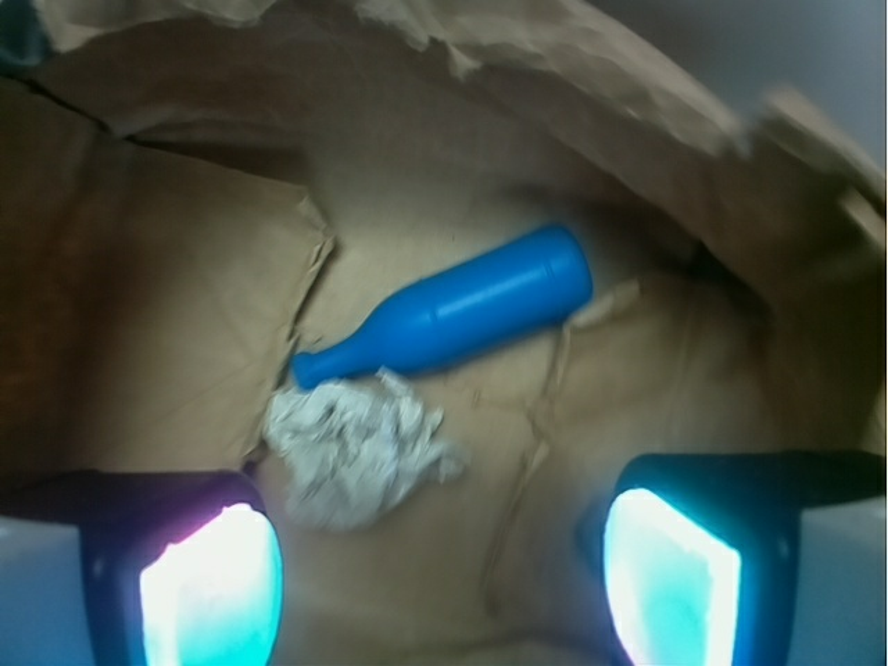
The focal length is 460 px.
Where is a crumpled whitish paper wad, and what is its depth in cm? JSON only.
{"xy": [358, 447], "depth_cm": 15.3}
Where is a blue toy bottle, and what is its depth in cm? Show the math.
Pixel: (451, 314)
Opposite edges: (299, 385), (586, 259)
Size in the image = sqrt((586 - 299)^2 + (385 - 259)^2) = 313 px
True size: about 11.0 cm
Distance = focal length * true size / size in the image = 460 * 11.0 / 313 = 16.2 cm
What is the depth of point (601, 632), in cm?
17.2
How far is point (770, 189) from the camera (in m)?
0.091
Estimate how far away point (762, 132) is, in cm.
8.0
